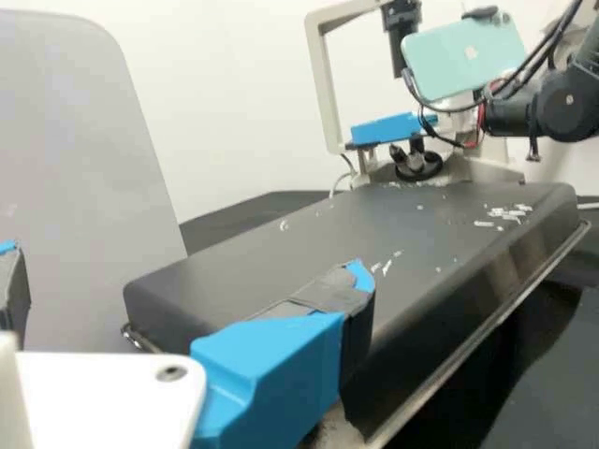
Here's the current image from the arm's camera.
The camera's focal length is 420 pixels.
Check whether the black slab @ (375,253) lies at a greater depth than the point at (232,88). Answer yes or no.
No.
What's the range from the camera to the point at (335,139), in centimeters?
71.7 centimeters.
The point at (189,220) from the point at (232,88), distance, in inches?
17.8 inches.
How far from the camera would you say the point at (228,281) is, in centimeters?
34.4 centimeters.
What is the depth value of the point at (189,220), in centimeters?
129.3 centimeters.
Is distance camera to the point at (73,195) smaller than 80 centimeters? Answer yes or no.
Yes.
